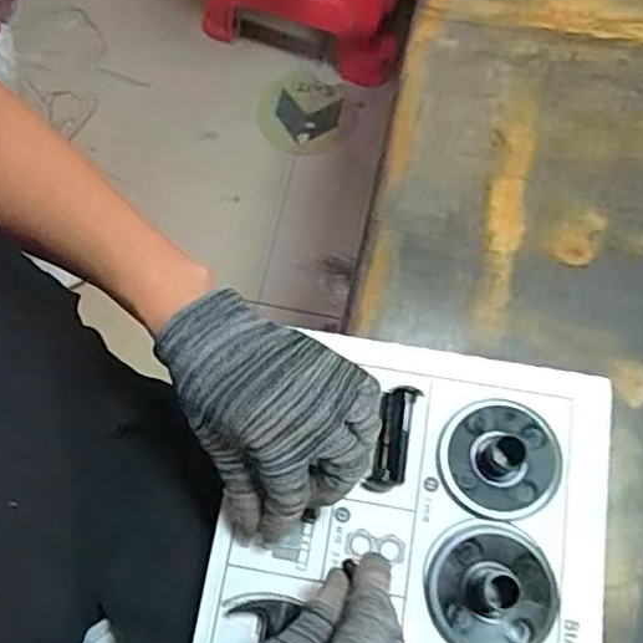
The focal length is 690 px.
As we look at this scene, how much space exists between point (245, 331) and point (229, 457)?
0.225 feet

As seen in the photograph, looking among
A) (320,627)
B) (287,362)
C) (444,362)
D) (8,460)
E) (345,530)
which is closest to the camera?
(8,460)

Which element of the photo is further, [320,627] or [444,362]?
[444,362]

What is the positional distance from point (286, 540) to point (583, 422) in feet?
0.65

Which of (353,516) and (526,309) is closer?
(353,516)

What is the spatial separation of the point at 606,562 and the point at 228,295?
269 mm

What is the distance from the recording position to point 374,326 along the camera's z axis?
1.505 ft

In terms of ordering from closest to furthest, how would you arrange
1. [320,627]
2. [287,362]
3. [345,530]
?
[320,627] < [287,362] < [345,530]

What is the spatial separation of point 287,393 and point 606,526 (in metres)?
0.21

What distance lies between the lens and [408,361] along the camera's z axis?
0.44 m

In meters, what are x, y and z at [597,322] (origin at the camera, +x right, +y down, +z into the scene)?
(0.181, 0.001, 0.463)

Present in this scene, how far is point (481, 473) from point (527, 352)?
0.287 feet

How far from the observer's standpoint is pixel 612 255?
0.49 meters

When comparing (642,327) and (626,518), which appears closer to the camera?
(626,518)

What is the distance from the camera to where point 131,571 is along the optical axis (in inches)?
15.99

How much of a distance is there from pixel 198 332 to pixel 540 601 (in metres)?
0.24

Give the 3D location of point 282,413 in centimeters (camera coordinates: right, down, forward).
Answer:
(-1.9, 4.6, 34.3)

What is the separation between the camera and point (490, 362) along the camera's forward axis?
44.5cm

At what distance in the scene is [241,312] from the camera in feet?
1.28

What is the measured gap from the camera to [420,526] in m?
0.41

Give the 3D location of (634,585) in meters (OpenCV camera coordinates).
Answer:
(0.183, 0.154, 0.403)

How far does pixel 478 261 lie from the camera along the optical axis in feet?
1.57

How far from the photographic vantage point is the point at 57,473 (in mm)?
300
